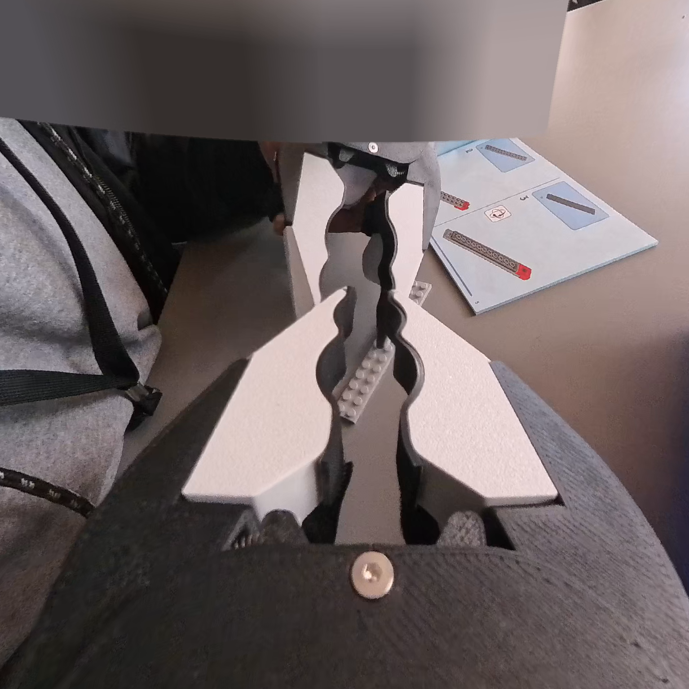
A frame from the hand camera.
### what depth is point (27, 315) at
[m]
0.206 m

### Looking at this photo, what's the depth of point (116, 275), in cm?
28.1 cm

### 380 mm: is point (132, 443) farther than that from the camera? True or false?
False

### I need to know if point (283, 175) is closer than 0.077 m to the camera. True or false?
False

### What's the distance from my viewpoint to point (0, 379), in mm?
185 mm

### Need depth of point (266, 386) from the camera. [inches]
3.5 in

